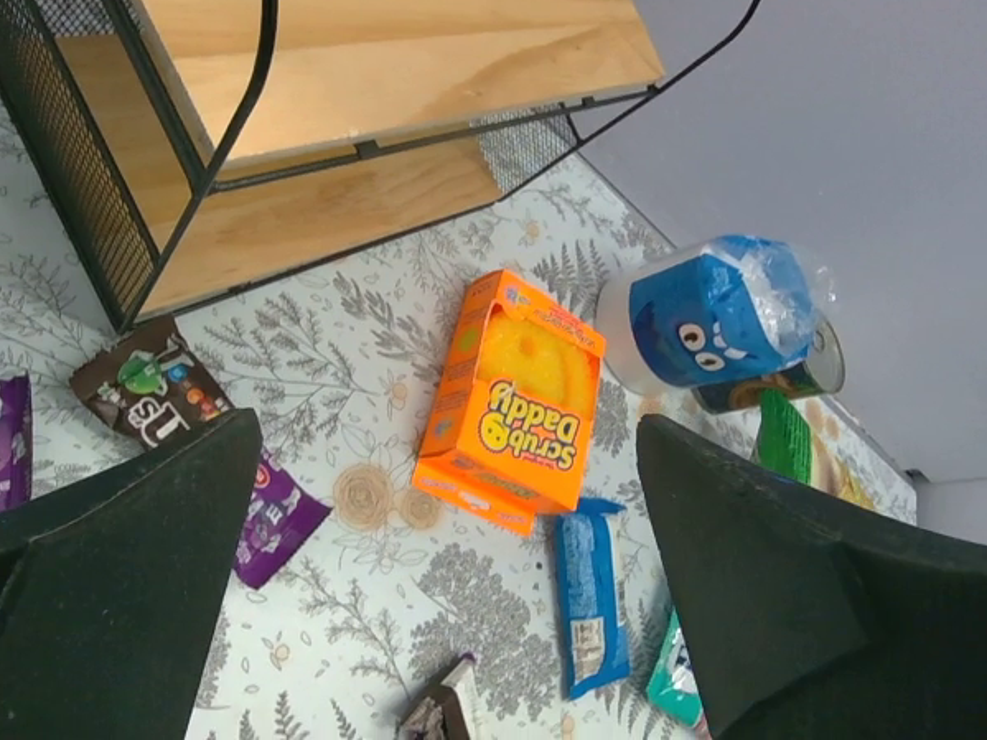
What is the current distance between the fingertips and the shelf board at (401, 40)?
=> Around 18 centimetres, I'd say.
